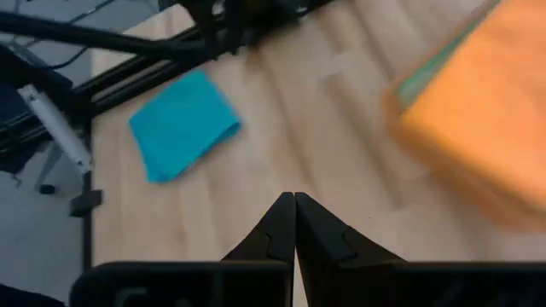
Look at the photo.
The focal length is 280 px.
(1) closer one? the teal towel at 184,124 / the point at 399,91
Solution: The point at 399,91 is in front.
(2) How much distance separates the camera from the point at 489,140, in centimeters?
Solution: I'd estimate 23.8 cm.
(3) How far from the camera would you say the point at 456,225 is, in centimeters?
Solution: Its depth is about 28.0 cm.
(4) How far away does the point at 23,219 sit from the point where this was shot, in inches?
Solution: Close to 58.6 in.
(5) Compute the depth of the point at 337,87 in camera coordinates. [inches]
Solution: That's 14.9 in.
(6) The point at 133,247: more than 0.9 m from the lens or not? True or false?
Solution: false
